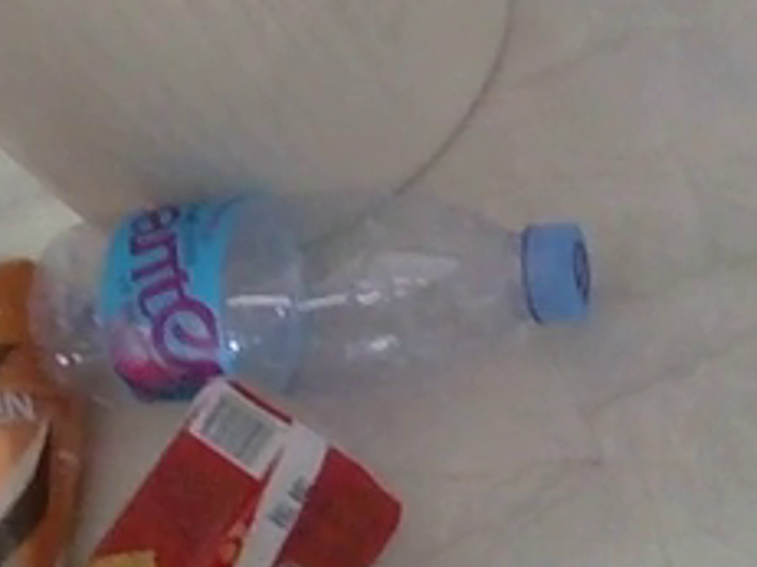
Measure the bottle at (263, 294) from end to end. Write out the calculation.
Real size ≈ 19.2 cm
Endpoints: (38, 308), (588, 274)
Apparent size = √((588 − 38)² + (308 − 274)²) = 551 px
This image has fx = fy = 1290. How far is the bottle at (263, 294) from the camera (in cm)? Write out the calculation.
Depth = focal length × real size / apparent size = 1290 × 19.2 / 551 = 45.0 cm
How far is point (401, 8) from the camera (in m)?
0.455
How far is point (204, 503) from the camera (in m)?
0.385
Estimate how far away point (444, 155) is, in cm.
50.6
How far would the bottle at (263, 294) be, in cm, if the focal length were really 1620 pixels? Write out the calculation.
Depth = focal length × real size / apparent size = 1620 × 19.2 / 551 = 56.5 cm
